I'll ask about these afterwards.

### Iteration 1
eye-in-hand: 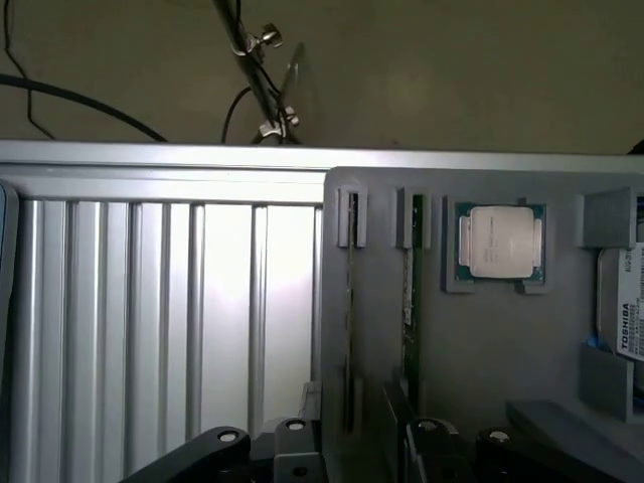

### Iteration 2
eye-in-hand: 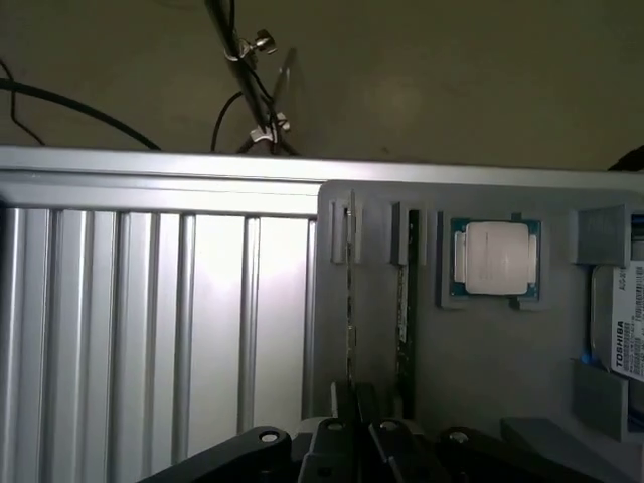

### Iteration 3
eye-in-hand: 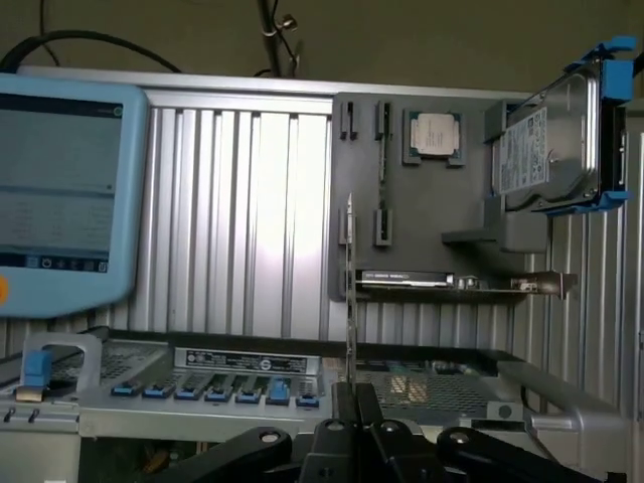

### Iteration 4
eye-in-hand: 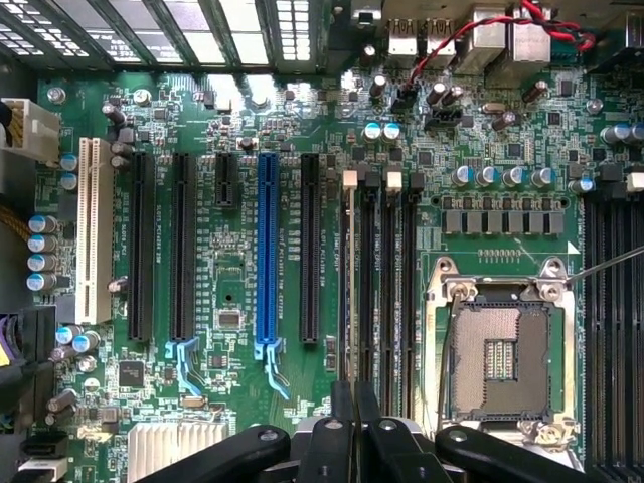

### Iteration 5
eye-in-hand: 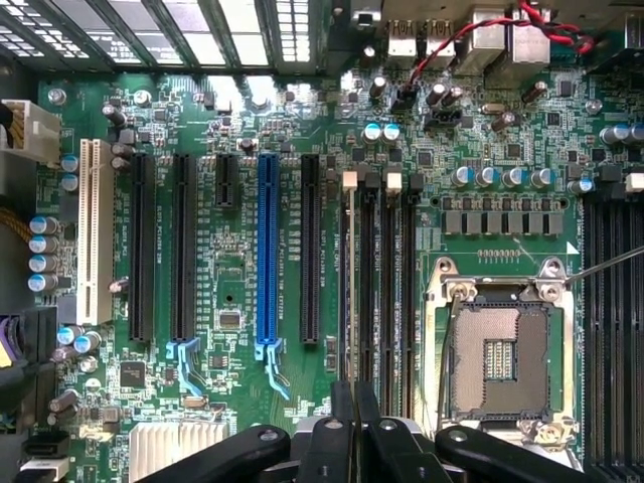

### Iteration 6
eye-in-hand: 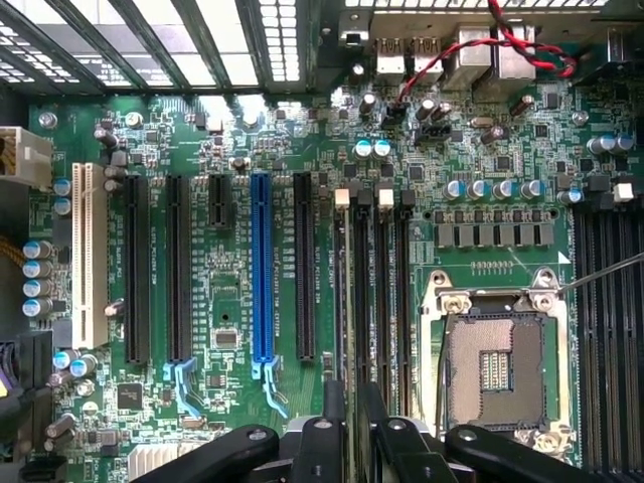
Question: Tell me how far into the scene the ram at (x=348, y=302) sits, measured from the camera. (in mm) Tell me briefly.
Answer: Somewhere near 195 millimeters.

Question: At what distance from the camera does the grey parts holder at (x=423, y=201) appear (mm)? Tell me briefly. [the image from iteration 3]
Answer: I'd estimate 412 millimeters.

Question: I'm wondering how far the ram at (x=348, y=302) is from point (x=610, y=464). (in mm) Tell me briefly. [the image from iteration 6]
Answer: They're about 157 millimeters apart.

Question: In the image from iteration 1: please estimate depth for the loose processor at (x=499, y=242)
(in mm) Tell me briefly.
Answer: 231 millimeters or so.

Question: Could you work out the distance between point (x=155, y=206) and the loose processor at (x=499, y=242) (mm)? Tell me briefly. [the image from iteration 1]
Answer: approx 213 millimeters

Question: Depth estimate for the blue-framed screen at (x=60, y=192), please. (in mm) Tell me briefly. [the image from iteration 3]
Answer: I'd estimate 375 millimeters.

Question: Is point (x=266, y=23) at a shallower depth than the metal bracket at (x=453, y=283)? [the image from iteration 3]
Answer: no

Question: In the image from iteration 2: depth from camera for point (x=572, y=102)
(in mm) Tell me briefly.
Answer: Somewhere near 1149 millimeters.

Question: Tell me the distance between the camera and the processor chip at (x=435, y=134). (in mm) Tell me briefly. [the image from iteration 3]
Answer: The camera is 401 millimeters from the processor chip at (x=435, y=134).

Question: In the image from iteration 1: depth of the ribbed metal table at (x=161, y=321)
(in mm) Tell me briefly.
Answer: It's about 253 millimeters away.

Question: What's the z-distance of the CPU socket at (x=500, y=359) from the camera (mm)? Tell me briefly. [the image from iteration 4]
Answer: Somewhere near 197 millimeters.

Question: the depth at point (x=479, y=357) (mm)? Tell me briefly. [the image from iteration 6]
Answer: Looks like 199 millimeters.

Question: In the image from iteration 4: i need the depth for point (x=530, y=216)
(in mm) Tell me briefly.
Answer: The camera is 195 millimeters from point (x=530, y=216).

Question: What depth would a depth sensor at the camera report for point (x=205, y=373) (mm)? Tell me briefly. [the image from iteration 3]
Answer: It's roughly 367 millimeters from the lens.

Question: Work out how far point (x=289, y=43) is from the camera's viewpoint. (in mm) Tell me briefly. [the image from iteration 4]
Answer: Maybe 172 millimeters.

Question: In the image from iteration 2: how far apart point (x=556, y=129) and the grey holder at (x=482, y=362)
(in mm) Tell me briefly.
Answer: Approximately 1154 millimeters.

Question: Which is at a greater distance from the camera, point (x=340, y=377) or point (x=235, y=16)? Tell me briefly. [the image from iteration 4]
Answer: It's point (x=340, y=377).

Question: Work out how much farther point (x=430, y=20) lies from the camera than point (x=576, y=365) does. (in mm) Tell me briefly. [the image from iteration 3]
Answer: It's 885 millimeters deeper.

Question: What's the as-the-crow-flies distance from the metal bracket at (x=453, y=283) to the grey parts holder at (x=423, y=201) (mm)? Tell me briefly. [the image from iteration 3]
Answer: The distance is about 110 millimeters.

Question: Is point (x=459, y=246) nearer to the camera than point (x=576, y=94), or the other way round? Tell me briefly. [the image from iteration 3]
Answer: Point (x=576, y=94) is closest.

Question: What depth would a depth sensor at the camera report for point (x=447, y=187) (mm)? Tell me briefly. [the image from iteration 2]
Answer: I'd estimate 243 millimeters.

